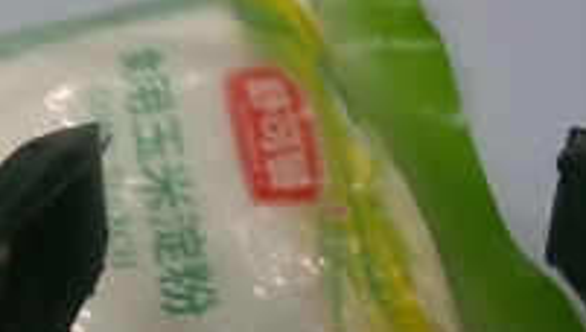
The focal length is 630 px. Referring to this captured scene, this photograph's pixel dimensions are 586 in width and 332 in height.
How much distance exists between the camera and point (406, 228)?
5.44 inches

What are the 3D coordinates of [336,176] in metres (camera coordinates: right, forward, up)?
(0.010, 0.147, -0.002)

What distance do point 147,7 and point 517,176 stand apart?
0.117 m

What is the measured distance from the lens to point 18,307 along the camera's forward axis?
2.74 inches

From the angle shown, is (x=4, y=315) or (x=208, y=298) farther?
(x=208, y=298)

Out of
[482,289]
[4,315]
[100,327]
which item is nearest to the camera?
[4,315]

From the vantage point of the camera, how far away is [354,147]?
0.152 m

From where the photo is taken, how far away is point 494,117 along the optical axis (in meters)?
0.187

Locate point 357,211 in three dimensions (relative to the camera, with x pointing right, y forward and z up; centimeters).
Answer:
(1.4, 14.2, -1.0)

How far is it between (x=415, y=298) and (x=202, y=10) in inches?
4.08

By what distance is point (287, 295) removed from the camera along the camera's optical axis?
0.133m

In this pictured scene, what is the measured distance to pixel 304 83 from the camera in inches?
6.28

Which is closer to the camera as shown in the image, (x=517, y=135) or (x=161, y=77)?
(x=161, y=77)

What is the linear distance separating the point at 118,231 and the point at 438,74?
9.9 centimetres

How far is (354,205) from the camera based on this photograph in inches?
5.62

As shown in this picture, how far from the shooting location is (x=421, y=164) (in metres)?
0.159

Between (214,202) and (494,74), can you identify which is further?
(494,74)

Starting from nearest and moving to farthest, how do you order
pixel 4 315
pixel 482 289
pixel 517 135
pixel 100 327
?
pixel 4 315
pixel 100 327
pixel 482 289
pixel 517 135

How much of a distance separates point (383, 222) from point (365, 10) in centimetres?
7.8

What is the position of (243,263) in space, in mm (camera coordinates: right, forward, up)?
(-11, 138, -21)

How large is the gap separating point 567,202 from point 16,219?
0.076 metres

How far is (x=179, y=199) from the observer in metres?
0.144

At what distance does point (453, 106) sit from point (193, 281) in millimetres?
87
